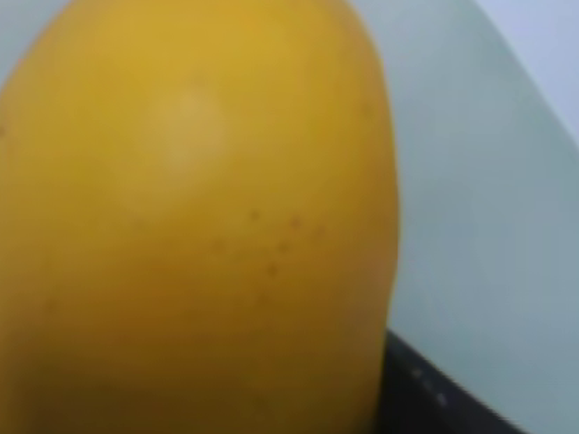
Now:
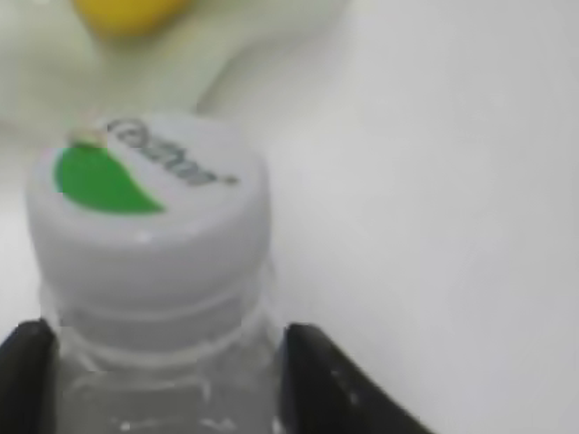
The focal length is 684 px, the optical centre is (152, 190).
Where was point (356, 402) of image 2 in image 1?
on the gripper
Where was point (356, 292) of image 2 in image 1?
out of view
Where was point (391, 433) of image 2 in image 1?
on the gripper
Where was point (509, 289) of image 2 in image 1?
out of view
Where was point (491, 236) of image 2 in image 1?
out of view
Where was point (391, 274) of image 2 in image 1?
out of view
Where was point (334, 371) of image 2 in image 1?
on the gripper
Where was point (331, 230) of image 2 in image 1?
out of view
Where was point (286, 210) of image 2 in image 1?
out of view
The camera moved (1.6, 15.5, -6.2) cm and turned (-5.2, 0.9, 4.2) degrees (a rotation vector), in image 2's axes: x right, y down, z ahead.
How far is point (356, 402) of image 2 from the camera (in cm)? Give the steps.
Same point in image 1: it moves with the camera, so can't triangulate
Depth ≈ 9.0 cm
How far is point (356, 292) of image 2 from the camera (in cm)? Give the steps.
Same point in image 1: out of view, so can't triangulate
Depth ≈ 21.8 cm
